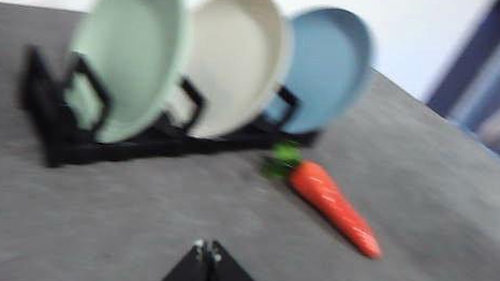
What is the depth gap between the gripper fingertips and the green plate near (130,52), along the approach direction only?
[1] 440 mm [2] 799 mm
1
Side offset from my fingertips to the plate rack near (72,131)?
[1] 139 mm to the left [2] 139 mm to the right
1
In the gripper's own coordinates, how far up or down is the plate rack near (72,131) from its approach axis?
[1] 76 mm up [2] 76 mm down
2
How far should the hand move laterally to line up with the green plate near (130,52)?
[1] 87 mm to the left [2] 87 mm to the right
1
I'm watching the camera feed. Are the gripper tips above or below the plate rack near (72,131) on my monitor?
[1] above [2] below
2
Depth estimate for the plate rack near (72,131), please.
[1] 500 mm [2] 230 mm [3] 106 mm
1
